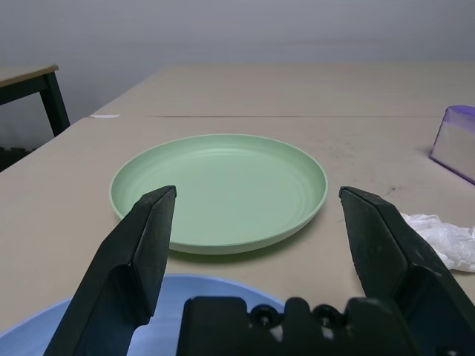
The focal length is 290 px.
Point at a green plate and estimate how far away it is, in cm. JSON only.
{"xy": [249, 190], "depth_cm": 28.2}
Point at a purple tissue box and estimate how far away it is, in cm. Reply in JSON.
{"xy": [453, 151], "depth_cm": 31.8}
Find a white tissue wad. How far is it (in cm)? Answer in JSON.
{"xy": [453, 241], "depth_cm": 18.5}
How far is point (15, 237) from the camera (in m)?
0.234
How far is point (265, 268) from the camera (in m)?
0.202
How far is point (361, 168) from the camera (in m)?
0.330
